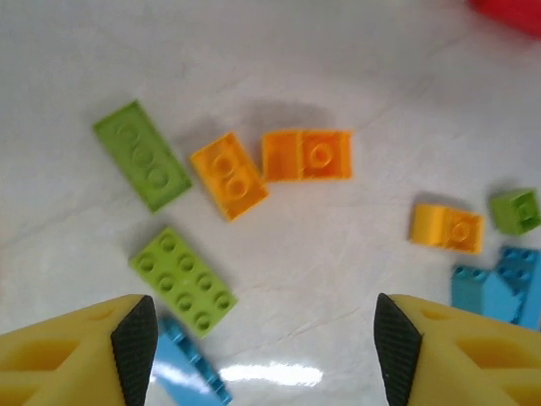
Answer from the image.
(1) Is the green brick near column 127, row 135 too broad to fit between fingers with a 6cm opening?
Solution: No
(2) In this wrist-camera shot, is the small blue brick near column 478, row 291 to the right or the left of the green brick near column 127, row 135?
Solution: Right
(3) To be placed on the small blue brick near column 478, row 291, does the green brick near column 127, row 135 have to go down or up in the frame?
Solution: Down
